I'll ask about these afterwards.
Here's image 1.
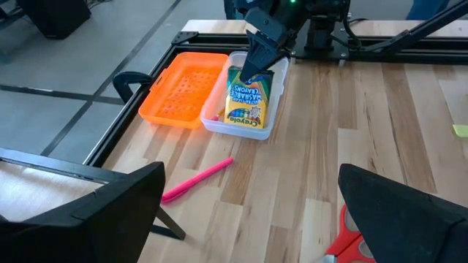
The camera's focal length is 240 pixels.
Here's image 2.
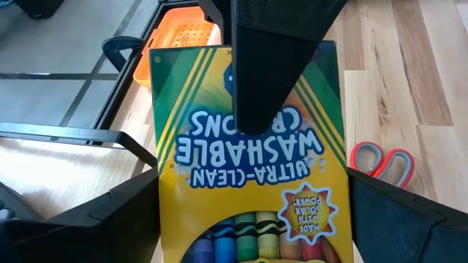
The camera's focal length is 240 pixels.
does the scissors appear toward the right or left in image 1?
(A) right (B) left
A

